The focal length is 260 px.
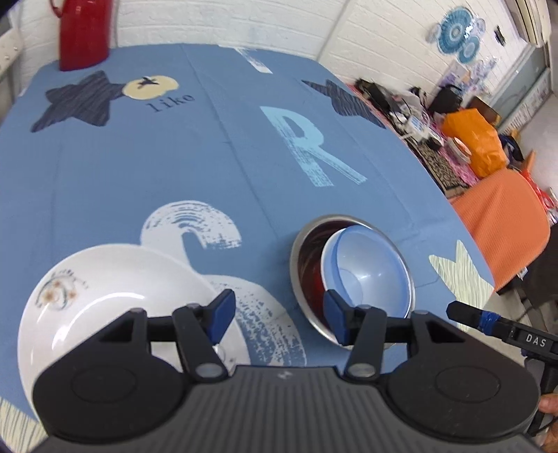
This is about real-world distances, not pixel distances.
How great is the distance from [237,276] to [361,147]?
37.0 centimetres

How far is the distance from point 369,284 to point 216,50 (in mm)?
682

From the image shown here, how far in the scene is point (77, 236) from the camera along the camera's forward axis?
201mm

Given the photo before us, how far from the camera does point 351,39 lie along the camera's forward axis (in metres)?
0.748

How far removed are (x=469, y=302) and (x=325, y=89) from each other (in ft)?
1.971

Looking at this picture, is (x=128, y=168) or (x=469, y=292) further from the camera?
(x=469, y=292)

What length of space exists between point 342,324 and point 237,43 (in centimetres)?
81.3

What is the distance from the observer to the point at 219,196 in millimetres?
295

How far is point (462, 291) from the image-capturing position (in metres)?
0.367

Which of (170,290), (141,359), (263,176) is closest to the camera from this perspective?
(141,359)

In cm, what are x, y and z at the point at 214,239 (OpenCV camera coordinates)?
(-7.6, 0.8, 26.3)

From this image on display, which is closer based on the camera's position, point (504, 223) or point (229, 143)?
point (229, 143)

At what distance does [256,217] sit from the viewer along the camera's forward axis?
298mm

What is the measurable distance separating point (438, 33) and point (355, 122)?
915mm

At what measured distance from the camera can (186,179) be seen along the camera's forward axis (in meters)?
0.292

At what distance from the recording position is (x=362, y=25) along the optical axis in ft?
2.296

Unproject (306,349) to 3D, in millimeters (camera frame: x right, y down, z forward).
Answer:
(18, 114, 233)

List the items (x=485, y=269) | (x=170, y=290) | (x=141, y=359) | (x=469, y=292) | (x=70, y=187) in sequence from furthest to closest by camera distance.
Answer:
(x=485, y=269) → (x=469, y=292) → (x=70, y=187) → (x=170, y=290) → (x=141, y=359)

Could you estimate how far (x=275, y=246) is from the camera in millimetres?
285

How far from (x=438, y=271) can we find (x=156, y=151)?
456 mm

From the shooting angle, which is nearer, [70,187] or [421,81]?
[70,187]

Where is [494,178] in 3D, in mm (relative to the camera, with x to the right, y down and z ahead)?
(782, -201, 741)

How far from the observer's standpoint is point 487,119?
4.476ft
